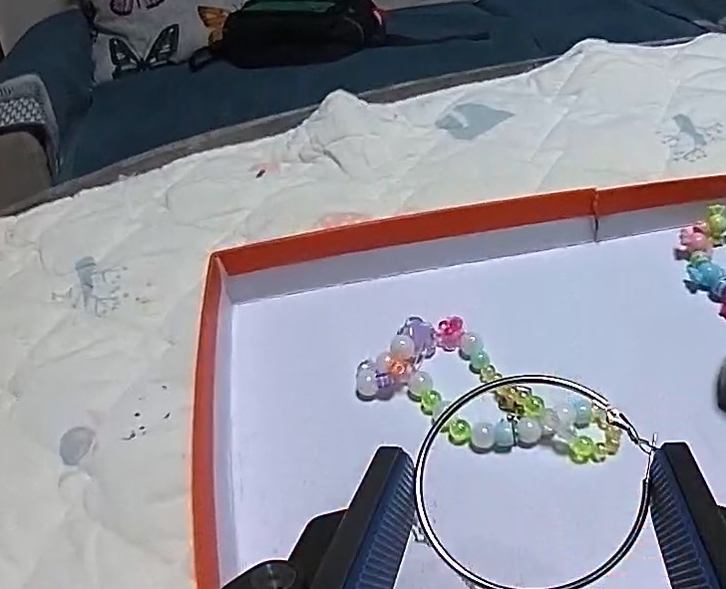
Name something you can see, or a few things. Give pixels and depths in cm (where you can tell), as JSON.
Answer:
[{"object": "orange tray", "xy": [214, 363], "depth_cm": 24.3}, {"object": "silver hoop", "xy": [534, 487]}]

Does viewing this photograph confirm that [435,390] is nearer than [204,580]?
No

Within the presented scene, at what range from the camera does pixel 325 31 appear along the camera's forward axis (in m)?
1.334

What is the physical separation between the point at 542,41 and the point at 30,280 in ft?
4.287

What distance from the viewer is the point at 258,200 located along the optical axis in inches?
14.02

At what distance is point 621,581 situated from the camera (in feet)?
0.555

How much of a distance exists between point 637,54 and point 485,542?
1.339 ft

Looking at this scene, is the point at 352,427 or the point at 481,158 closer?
the point at 352,427

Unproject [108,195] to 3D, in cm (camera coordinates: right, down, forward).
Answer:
(-18.0, -6.5, 39.6)

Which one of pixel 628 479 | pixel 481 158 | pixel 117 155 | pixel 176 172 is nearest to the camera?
pixel 628 479

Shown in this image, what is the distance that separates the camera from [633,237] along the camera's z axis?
0.936 ft

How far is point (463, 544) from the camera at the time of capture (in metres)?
0.190

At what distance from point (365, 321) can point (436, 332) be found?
0.111ft

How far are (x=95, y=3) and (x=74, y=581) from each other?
1683mm

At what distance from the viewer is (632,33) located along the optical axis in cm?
134.6

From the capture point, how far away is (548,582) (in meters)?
0.174

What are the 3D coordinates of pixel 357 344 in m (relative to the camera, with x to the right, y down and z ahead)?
(-0.003, 0.021, 0.260)

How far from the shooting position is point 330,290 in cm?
28.6
